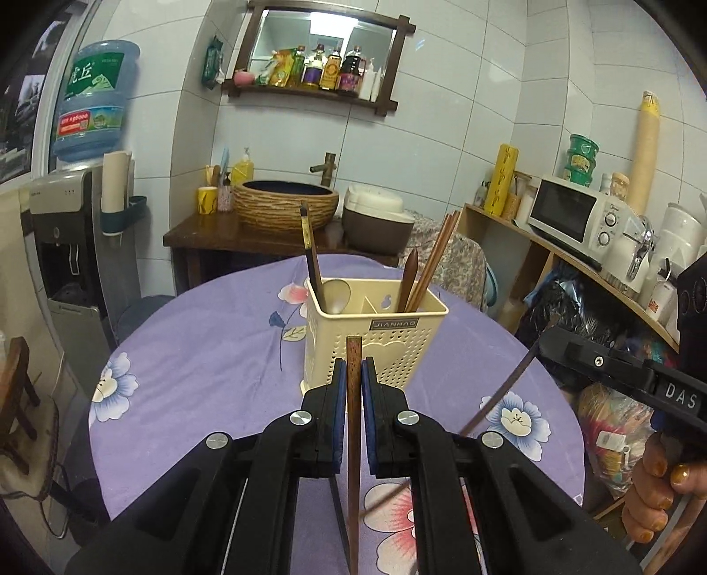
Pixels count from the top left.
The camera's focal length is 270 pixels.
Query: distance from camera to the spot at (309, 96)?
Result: 91.6 centimeters
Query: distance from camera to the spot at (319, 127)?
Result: 102.0 centimeters
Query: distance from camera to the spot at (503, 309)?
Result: 115.8 centimeters
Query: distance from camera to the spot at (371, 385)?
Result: 9.6 centimeters
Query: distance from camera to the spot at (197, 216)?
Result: 91.1 centimeters
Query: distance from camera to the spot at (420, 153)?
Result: 114.4 centimeters
